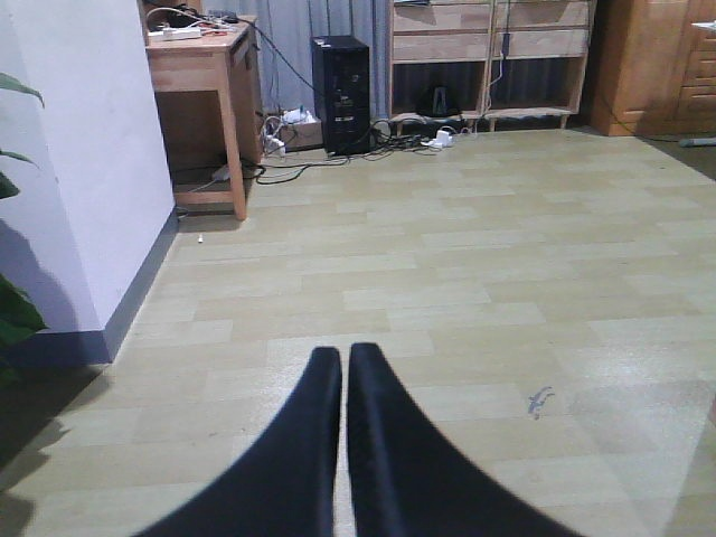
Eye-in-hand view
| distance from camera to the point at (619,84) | 11 feet. |
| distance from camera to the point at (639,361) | 5 feet. |
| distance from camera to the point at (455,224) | 8 feet. |
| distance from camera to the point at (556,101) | 12 feet. |
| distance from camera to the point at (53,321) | 5 feet. |
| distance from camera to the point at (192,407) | 5 feet. |
